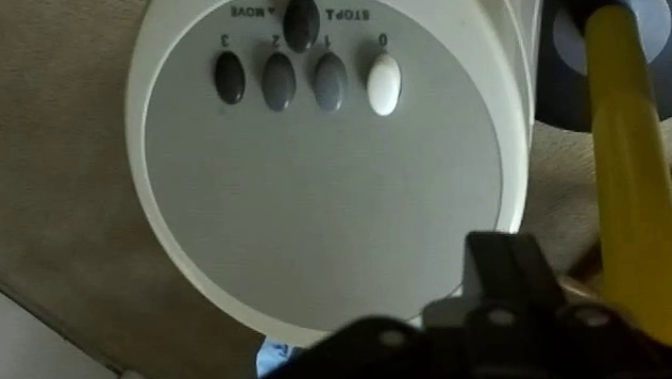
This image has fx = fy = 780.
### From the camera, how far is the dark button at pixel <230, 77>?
approximately 26.0 cm

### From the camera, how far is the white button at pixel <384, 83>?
approximately 24.5 cm

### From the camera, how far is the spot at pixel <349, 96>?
approximately 25.5 cm

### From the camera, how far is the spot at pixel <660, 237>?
approximately 58.6 cm

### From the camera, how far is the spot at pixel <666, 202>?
approximately 62.5 cm

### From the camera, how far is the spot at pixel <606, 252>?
approximately 61.2 cm

